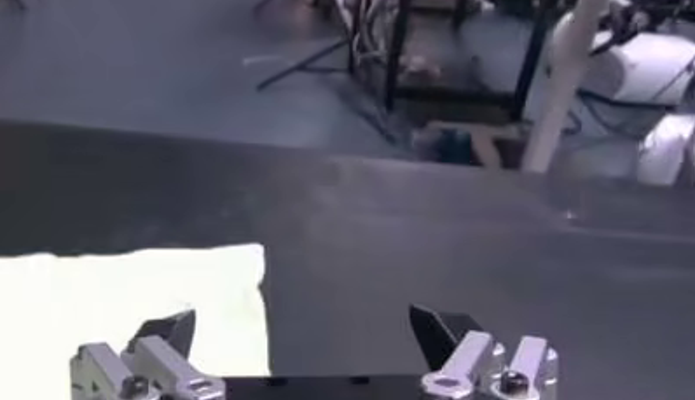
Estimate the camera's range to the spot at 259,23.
The spot at 259,23 sits about 2.95 m away.

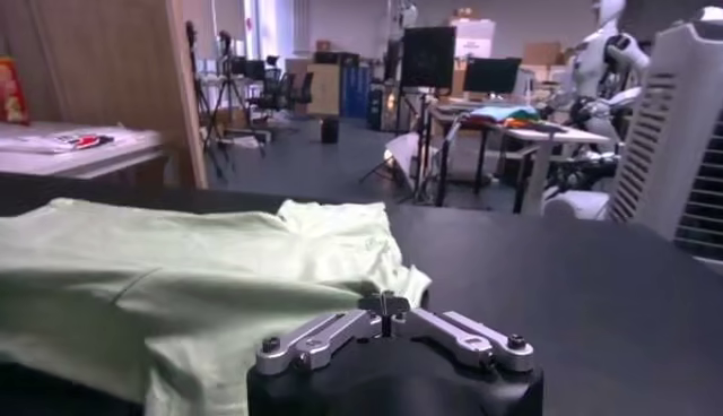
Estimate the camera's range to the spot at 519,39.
The spot at 519,39 sits about 6.65 m away.

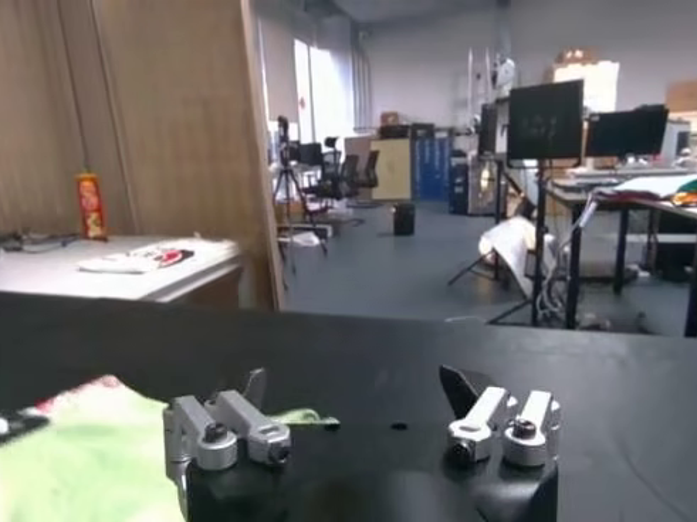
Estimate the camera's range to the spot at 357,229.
The spot at 357,229 sits about 5.82 m away.

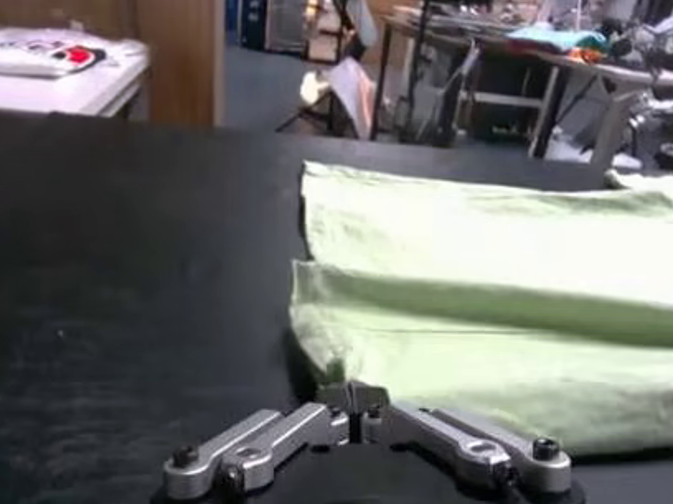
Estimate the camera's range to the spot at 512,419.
The spot at 512,419 sits about 0.25 m away.

